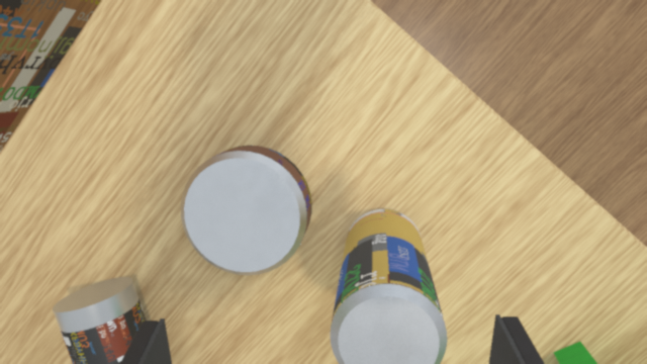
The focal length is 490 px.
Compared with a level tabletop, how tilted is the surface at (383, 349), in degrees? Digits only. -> 0
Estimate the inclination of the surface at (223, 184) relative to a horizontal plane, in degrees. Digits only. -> 0
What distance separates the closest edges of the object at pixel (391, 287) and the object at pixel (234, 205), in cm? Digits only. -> 2.8
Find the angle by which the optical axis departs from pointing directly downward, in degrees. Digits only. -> 14
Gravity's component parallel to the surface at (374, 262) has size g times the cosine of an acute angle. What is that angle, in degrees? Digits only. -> 0
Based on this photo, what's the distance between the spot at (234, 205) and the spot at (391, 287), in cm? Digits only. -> 13.8
